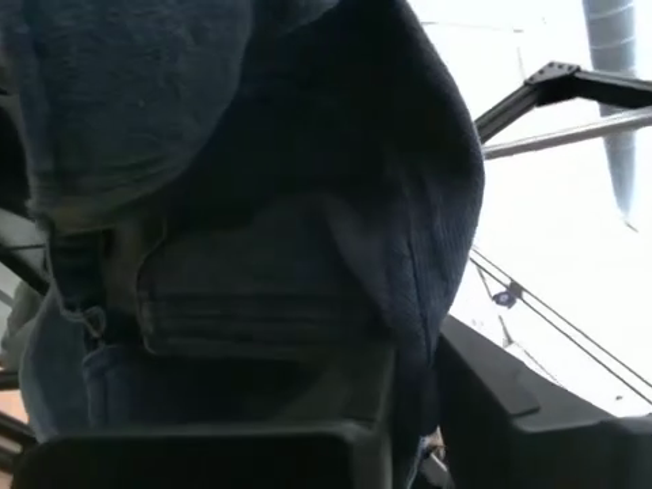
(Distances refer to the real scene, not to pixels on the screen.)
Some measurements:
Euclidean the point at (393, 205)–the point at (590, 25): 2.090 meters
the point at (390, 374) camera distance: 0.075 meters
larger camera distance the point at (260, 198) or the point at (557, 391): the point at (260, 198)
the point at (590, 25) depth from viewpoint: 1.678 meters
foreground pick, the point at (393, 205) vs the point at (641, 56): the point at (393, 205)
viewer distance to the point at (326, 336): 0.101 meters
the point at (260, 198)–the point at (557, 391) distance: 0.074 meters
